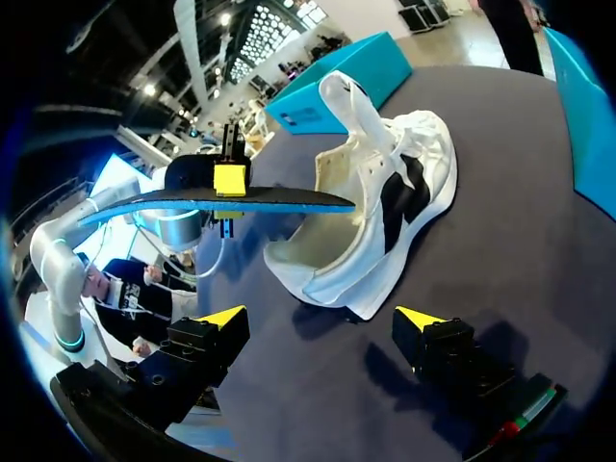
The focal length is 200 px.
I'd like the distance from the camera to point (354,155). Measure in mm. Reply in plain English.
In camera coordinates, point (354,155) has a depth of 181 mm.

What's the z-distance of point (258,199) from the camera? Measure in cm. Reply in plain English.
Point (258,199) sits 12.8 cm from the camera.

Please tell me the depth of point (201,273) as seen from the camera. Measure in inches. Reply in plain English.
The estimated depth of point (201,273) from the camera is 24.5 in.

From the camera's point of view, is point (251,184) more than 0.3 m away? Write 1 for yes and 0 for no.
1

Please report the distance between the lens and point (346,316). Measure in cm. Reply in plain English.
The z-distance from the camera to point (346,316) is 22.3 cm.

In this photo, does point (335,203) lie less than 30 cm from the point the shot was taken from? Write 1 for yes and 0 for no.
1

